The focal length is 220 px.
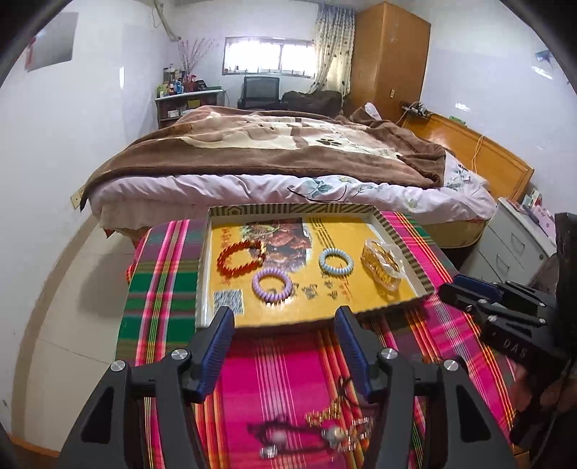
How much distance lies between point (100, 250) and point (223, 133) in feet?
3.160

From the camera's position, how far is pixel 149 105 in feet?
5.207

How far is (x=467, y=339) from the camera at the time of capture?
0.808 ft

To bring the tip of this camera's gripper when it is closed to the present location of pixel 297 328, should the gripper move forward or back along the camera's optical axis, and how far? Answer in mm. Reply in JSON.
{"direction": "forward", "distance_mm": 109}

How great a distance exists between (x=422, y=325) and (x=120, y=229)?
854 mm

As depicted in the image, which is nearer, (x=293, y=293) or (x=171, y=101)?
(x=293, y=293)

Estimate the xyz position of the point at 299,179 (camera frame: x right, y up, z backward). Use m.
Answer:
(0.041, 0.230, -0.672)

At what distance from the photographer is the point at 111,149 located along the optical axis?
1188 mm

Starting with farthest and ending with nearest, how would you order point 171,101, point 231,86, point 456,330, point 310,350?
point 231,86, point 171,101, point 456,330, point 310,350

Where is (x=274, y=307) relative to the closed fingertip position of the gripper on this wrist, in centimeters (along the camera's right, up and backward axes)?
(-1.5, -3.4, -14.4)

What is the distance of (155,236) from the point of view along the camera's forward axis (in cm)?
35.3

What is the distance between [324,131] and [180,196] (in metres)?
1.071

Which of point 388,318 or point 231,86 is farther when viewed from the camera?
point 231,86

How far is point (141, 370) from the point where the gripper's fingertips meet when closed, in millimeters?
88

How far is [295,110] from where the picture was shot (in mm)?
2048

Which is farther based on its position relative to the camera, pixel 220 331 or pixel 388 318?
pixel 388 318

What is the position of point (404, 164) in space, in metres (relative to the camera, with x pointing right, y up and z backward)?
(0.638, 0.475, -1.007)

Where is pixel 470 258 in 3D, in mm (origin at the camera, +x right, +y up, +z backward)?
(985, -30, -879)

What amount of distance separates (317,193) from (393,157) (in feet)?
2.637

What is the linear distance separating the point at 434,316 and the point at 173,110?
9.144 feet

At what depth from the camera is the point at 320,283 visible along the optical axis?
0.309 m

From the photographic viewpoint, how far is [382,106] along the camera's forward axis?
1671 mm

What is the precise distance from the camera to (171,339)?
0.226 metres

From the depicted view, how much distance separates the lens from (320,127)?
4.565ft

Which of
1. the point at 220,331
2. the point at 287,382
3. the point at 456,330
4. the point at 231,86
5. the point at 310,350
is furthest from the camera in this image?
the point at 231,86

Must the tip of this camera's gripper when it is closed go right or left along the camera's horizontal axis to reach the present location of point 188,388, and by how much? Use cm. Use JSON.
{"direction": "left", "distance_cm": 3.3}

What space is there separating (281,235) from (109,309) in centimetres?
89.1
